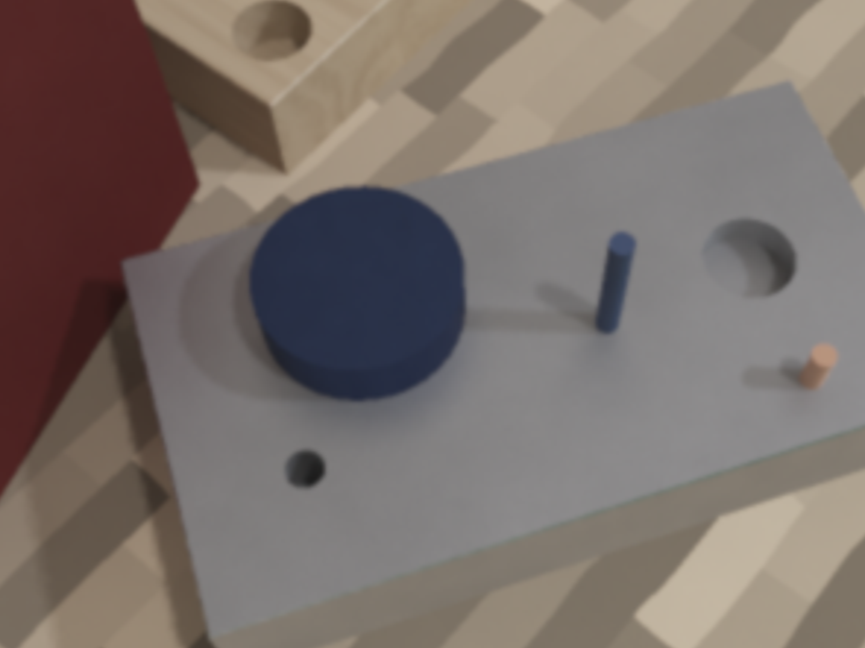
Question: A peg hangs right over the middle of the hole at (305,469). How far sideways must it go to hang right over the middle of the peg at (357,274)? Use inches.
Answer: 1.6

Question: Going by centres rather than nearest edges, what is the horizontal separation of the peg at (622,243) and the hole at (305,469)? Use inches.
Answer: 2.9

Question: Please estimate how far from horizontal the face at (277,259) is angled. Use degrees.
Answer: 0

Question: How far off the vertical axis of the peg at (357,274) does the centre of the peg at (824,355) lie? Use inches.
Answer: 4.0

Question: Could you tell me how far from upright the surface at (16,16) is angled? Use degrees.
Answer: 0

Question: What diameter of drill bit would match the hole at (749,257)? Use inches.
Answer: 0.9

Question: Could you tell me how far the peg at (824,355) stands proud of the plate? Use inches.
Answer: 0.4

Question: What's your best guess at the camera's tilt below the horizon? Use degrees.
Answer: 61

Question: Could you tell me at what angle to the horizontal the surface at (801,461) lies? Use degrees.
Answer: 89

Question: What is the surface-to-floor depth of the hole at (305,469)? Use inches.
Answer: 0.7

